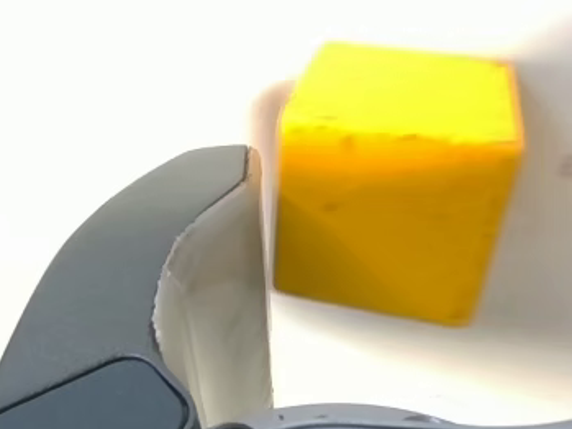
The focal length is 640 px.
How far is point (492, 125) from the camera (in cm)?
10.7
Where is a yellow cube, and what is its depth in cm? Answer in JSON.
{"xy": [402, 141], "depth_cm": 10.6}
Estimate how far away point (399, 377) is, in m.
0.190
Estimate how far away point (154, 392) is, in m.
0.070
